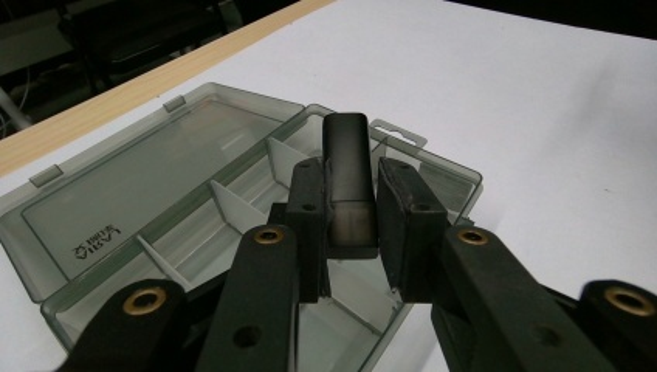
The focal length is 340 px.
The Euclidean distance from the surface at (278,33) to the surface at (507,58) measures 27.2 cm.
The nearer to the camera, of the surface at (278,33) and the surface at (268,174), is the surface at (268,174).
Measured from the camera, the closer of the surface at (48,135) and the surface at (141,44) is the surface at (48,135).
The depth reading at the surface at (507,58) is 36.9 cm.
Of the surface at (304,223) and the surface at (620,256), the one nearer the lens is the surface at (304,223).
